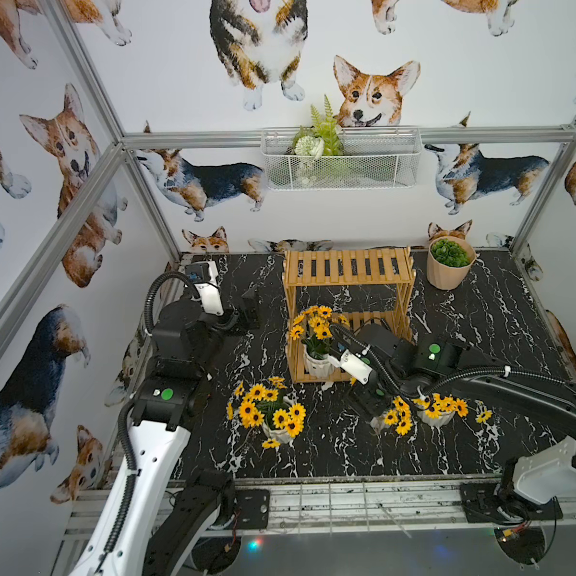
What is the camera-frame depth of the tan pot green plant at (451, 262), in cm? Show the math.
Edge pixels: (451, 236), (451, 289)
Real size: about 16.7 cm
Size in pixels = 289 - 236 = 53 px
Focal length: about 360 px
Depth = focal length * real size / size in pixels = 360 * 16.7 / 53 = 113.4 cm
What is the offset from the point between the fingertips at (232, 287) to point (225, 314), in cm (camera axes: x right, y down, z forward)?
1.6, 4.4, -9.5
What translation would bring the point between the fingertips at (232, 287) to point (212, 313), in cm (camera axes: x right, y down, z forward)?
-0.5, 4.2, -9.8
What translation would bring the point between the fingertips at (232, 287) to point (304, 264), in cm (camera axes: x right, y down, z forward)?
13.1, -5.3, 12.8
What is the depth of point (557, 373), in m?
0.951
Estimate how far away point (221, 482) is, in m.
0.660
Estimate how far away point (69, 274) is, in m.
0.753
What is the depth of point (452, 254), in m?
1.067
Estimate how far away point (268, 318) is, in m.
1.070
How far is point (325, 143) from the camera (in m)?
0.835
